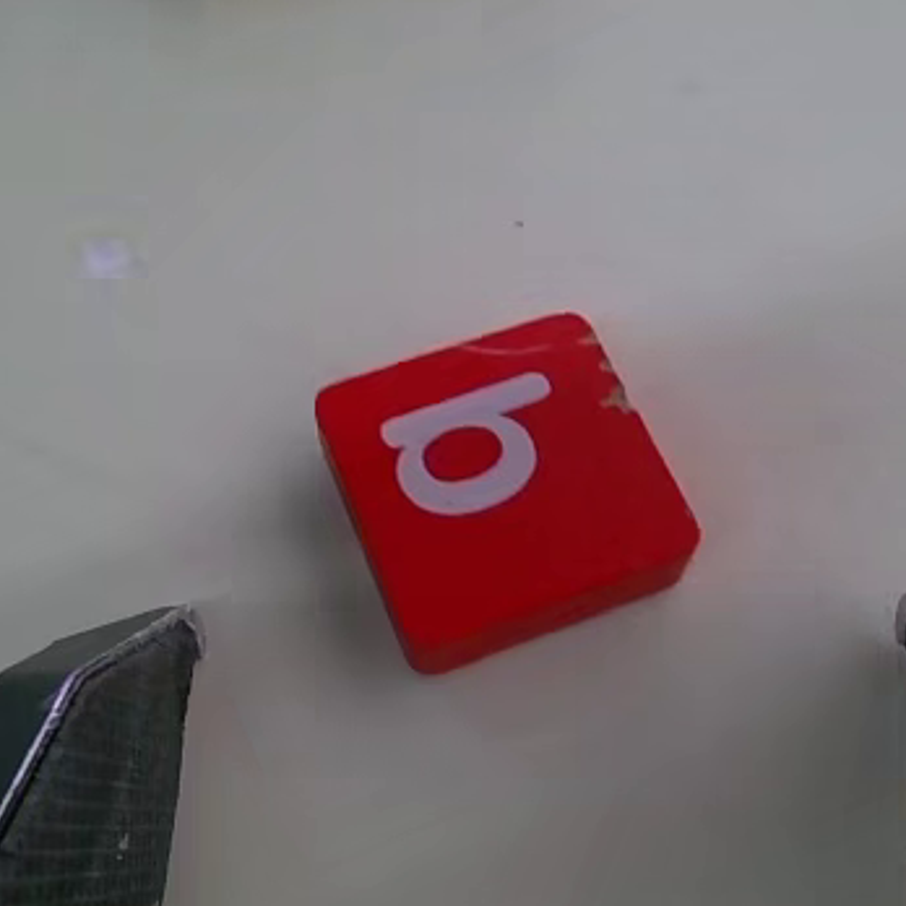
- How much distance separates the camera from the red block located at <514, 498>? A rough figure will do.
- about 10 cm
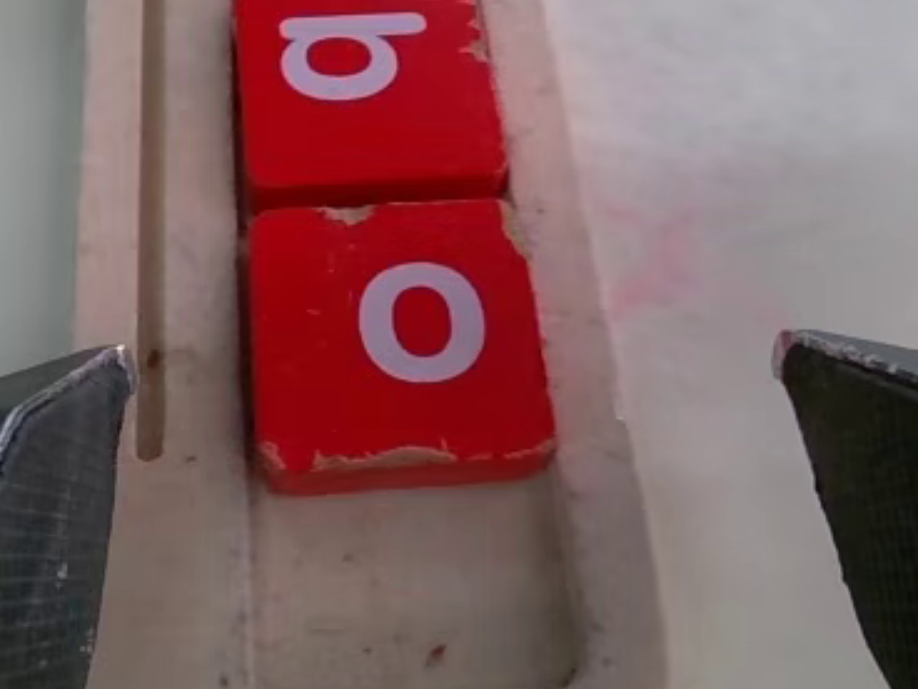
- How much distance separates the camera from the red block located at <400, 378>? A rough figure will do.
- about 11 cm
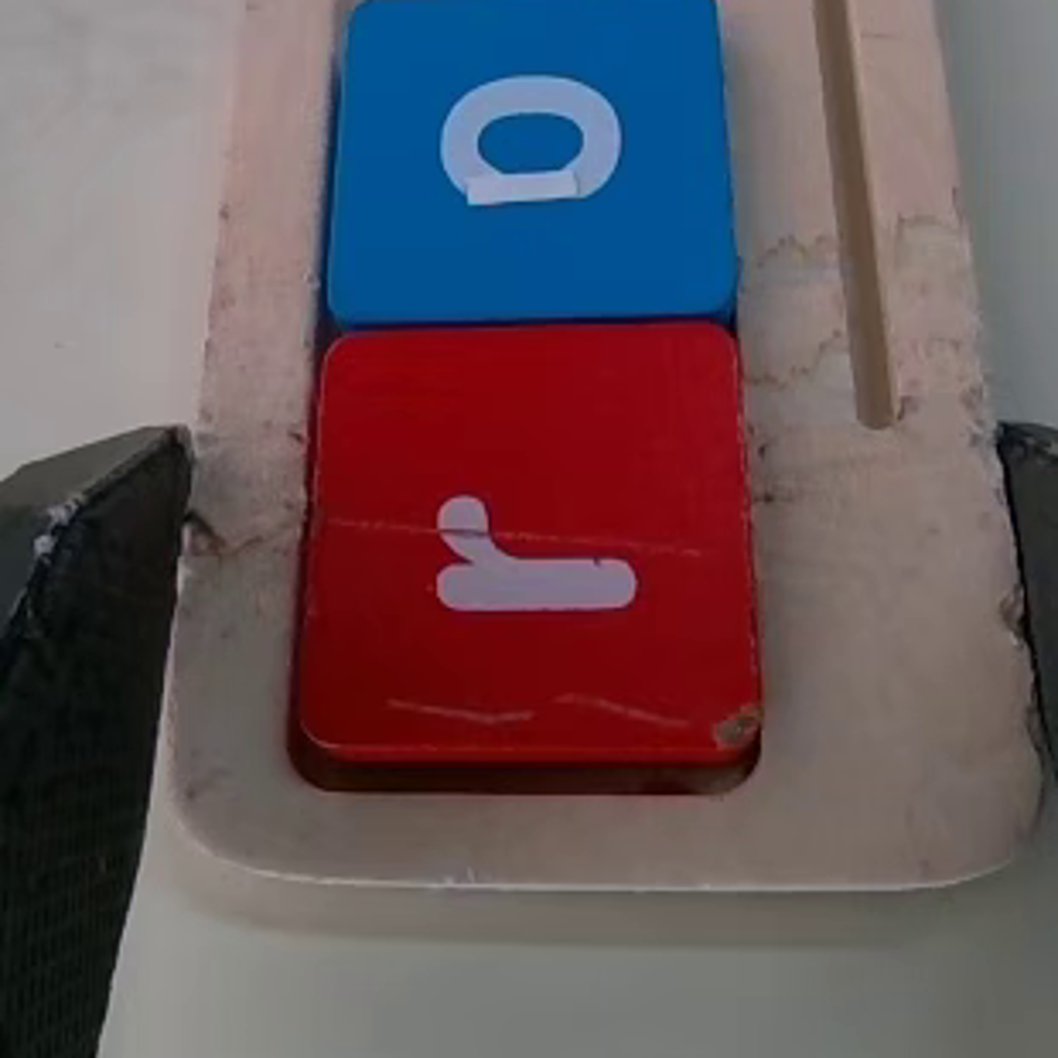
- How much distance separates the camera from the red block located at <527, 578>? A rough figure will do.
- about 9 cm
